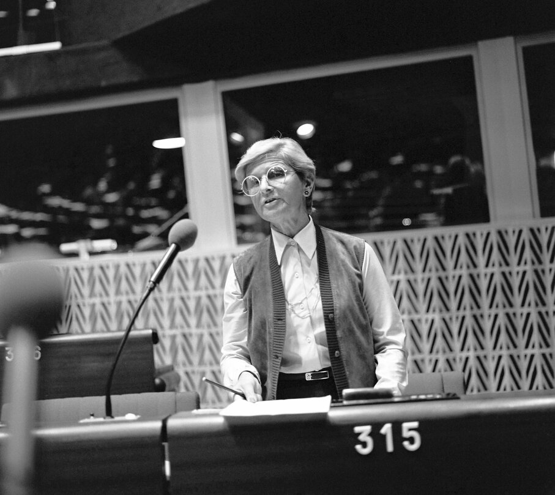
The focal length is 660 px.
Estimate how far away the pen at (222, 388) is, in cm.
166.3
